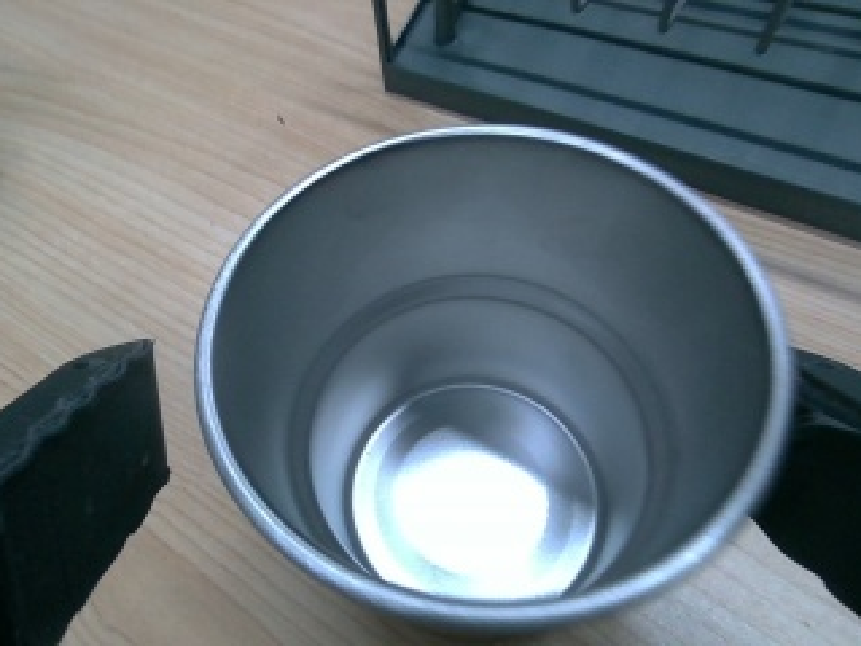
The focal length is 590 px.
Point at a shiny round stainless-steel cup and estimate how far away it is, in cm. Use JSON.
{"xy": [499, 364], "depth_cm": 13.9}
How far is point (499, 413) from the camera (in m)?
0.144
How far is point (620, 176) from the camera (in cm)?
9.6
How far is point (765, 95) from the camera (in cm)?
18.6
